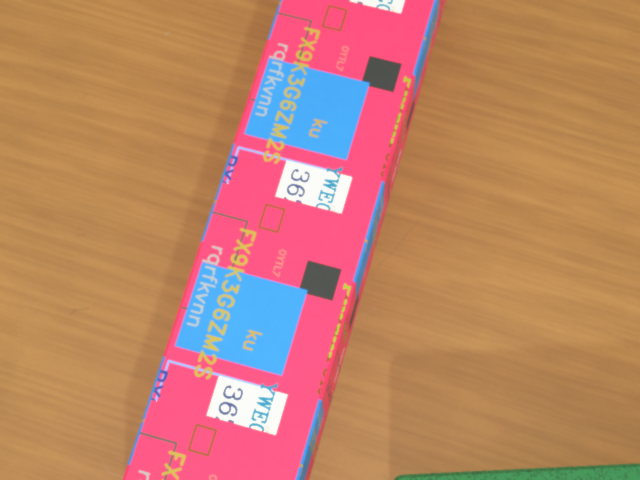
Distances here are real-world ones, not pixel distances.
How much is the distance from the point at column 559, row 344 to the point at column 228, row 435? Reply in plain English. They're about 10.5 centimetres apart.
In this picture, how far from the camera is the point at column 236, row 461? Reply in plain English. Looks like 33.7 centimetres.
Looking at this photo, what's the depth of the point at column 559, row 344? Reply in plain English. Somewhere near 37.9 centimetres.
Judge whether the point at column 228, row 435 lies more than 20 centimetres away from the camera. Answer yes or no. Yes.
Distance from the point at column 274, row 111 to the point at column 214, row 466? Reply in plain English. ~10.2 centimetres
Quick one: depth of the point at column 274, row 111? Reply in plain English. It's 36.7 centimetres away.
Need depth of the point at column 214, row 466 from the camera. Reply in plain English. Around 33.7 centimetres.
